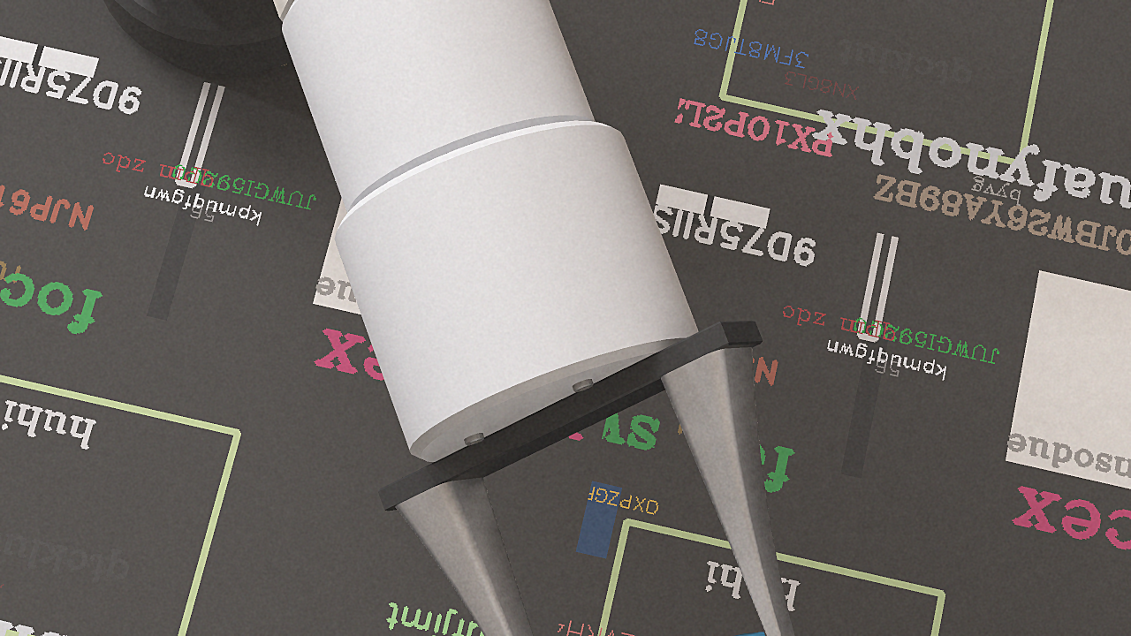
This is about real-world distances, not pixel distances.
1. What distance is there between the point at (520,203) and the point at (435,245)? A rough figure will do. Reply in plain English.
From the point at (520,203) to the point at (435,245) it is 1 inch.
2. Quick one: the point at (435,245) or the point at (269,15), which is farther out from the camera? Reply in plain English.
Comparing the point at (269,15) with the point at (435,245), the object at greater depth is the point at (269,15).
3. Who's closer to the camera, the point at (375,331) or the point at (648,188)? Reply in plain English.
Of the point at (375,331) and the point at (648,188), the lower depth value goes to the point at (375,331).
4. Along the viewing direction, how far away is the point at (312,133)? A rough figure will do. Reply in plain English.
In this image, the depth of the point at (312,133) is roughly 40 inches.
5. I'd like the distance from the camera to the point at (532,35). A rough figure will do. Reply in plain English.
The point at (532,35) has a depth from the camera of 25 inches.
6. I'd like the distance from the camera to the point at (520,203). A rough figure will do. Reply in plain English.
The distance between the lens and the point at (520,203) is 24 inches.
7. What's the as-the-crow-flies distance from the point at (269,15) to the point at (312,133)? A rough figure will do. Reply in plain English.
In the real scene, the point at (269,15) and the point at (312,133) are separated by 2 inches, point to point.
